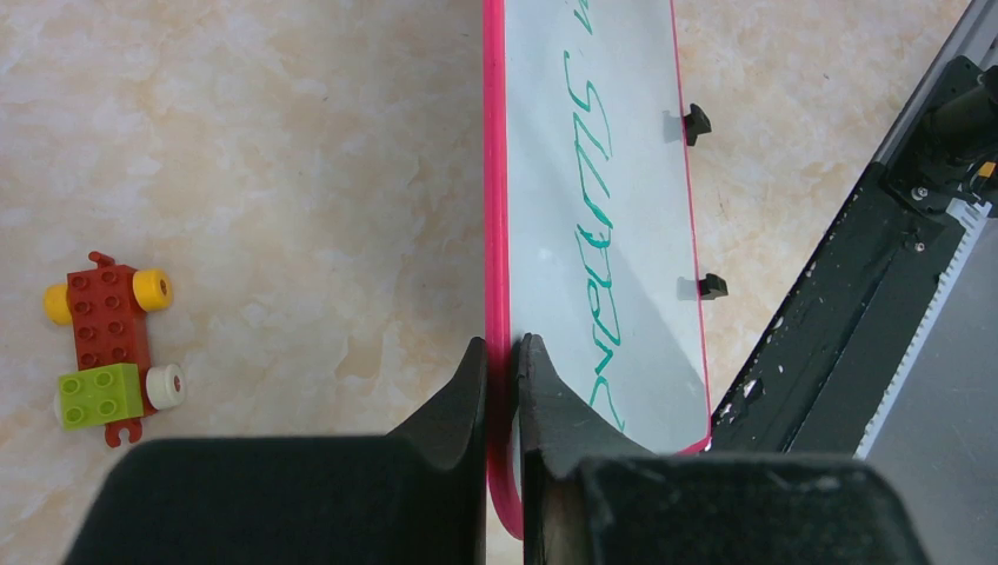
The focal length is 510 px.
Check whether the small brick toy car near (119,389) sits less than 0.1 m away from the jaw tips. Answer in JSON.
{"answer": false}
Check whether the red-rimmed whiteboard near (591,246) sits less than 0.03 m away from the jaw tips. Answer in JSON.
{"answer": false}
